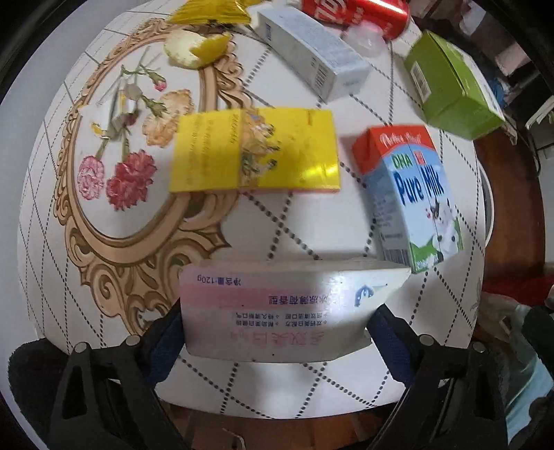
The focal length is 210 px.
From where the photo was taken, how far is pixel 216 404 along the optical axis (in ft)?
0.38

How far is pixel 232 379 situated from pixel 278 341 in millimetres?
66

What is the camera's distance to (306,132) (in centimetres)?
11.4

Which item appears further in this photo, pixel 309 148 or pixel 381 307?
pixel 309 148

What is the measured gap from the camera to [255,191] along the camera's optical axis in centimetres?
12.4

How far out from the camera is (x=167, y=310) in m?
0.12

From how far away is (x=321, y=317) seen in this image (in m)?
0.09

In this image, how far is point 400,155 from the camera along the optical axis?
9.5 centimetres

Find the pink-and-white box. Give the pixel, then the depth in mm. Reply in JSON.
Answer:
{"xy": [277, 311], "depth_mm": 87}

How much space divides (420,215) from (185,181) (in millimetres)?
132

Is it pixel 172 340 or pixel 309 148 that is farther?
pixel 309 148

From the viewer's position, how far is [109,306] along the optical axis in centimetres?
11.6

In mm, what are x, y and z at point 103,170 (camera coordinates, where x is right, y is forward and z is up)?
(-140, 120, 51)

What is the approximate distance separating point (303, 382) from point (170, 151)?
0.18m

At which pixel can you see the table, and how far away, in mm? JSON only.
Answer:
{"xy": [294, 380], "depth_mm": 120}

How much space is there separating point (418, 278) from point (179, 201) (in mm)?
171

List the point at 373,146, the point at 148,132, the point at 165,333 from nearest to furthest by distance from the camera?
the point at 165,333, the point at 373,146, the point at 148,132

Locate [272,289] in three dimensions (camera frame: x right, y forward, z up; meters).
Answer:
(-0.003, 0.087, -0.023)

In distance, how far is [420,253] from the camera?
9.3 centimetres
